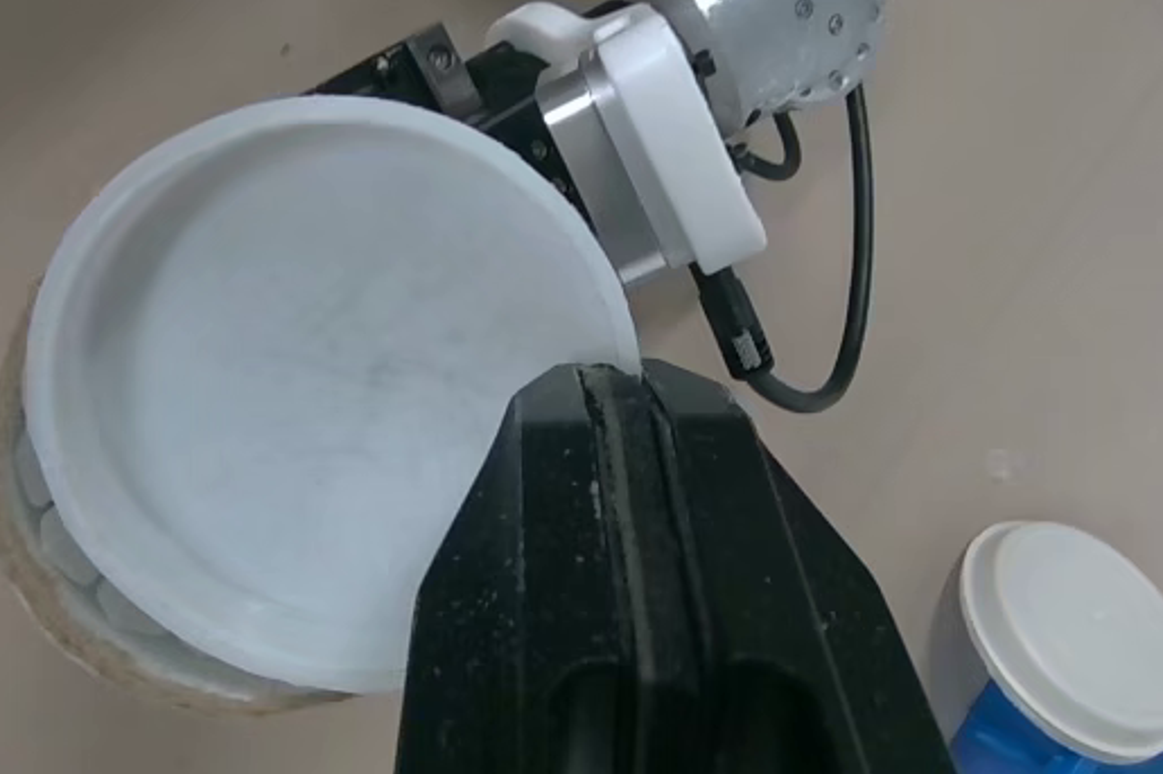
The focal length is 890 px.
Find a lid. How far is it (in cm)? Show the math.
Position in the image: (294, 317)
Edges: (128, 597), (478, 134)
Apparent size = sqrt((478 - 128)^2 + (597 - 134)^2) = 580 px
True size: about 6.2 cm
Distance from the camera = focal length * true size / apparent size = 890 * 6.2 / 580 = 9.5 cm
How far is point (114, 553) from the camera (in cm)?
9.3
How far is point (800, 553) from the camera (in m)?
0.065
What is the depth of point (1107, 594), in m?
0.385
